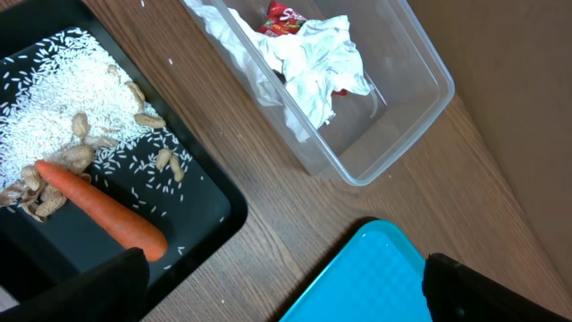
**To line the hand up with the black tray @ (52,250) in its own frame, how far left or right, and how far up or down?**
215 millimetres left; 117 millimetres down

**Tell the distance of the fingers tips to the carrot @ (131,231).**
~222 millimetres

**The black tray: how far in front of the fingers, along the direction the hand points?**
~130 millimetres

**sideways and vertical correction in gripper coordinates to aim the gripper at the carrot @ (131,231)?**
142 millimetres left; 101 millimetres down

